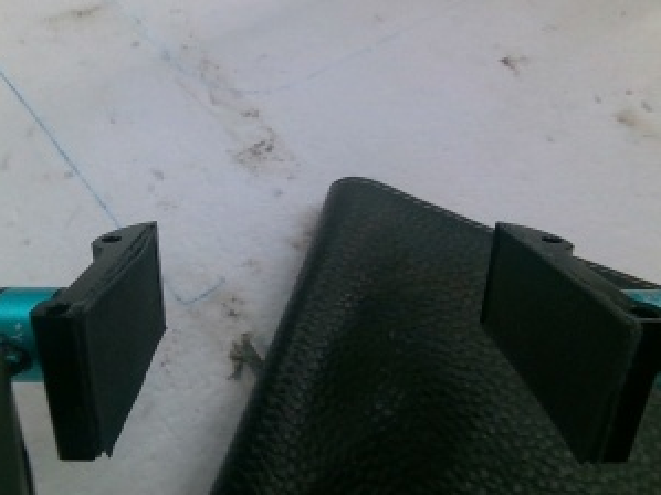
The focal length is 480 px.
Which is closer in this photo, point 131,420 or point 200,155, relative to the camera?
point 131,420

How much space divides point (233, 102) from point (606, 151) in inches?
5.60

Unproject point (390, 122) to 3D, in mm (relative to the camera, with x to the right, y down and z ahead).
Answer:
(21, -46, 181)

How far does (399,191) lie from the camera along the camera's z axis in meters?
0.149

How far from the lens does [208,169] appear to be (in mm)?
155

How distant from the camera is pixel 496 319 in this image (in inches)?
3.92

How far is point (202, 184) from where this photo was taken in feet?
0.497

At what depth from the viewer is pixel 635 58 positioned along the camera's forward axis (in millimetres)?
230

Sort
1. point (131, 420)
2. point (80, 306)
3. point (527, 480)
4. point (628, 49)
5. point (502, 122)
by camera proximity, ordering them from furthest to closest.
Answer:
1. point (628, 49)
2. point (502, 122)
3. point (131, 420)
4. point (527, 480)
5. point (80, 306)

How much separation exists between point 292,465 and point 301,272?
0.159ft

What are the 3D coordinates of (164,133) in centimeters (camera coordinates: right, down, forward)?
(-5.7, -3.9, 16.0)

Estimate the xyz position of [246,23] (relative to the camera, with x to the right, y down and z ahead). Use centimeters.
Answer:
(-3.6, -9.4, 19.8)

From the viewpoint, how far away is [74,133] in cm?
15.3

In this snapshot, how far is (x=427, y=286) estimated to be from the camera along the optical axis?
0.401 ft

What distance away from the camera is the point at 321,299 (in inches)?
4.81

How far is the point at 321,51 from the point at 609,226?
0.124 m

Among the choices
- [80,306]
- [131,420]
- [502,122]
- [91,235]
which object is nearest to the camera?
[80,306]

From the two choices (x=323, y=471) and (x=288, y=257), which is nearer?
(x=323, y=471)

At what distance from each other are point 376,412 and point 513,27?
195 mm

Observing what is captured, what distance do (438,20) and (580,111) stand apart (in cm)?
7.2

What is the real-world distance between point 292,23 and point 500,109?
3.64 inches

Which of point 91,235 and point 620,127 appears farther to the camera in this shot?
point 620,127

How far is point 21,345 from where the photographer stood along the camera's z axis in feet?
0.223
